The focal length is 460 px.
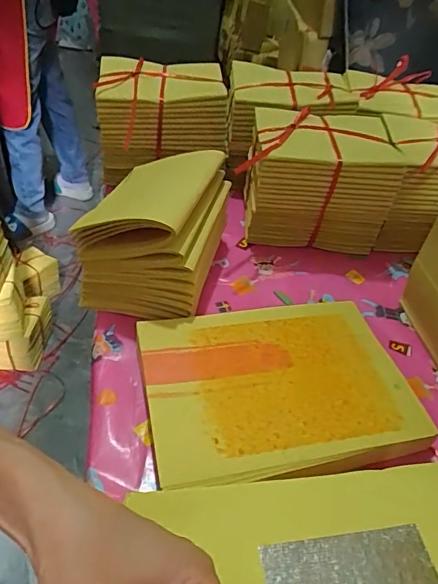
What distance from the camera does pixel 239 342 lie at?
1.432ft

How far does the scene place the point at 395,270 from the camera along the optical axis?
0.57 meters

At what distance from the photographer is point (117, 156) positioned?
1.987 feet

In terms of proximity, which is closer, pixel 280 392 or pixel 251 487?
pixel 251 487

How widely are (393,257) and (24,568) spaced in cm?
52.6

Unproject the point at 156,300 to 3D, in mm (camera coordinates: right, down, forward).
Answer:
(-62, 8, 459)

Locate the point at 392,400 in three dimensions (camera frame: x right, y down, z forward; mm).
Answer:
(152, 96, 407)

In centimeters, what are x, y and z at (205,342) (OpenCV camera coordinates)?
(-1.2, 4.7, 43.1)

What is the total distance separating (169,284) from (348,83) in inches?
15.89

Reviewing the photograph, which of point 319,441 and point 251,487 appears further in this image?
point 319,441

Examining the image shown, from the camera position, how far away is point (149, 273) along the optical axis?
0.44m

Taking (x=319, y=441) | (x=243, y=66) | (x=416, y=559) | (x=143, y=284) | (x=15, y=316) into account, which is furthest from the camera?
(x=15, y=316)

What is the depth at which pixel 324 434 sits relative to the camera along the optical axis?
37.7 cm

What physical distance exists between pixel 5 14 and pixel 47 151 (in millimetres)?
507

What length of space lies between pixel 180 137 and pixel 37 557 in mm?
503

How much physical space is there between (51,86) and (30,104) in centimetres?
18.8

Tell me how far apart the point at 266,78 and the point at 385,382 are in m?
0.42

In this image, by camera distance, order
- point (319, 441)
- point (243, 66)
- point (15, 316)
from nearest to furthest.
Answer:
point (319, 441)
point (243, 66)
point (15, 316)

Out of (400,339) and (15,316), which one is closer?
(400,339)

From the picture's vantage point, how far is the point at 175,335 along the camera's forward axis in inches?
17.01

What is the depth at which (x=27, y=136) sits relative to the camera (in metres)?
1.47

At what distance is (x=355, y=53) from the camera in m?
1.18

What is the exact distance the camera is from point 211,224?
1.600 feet
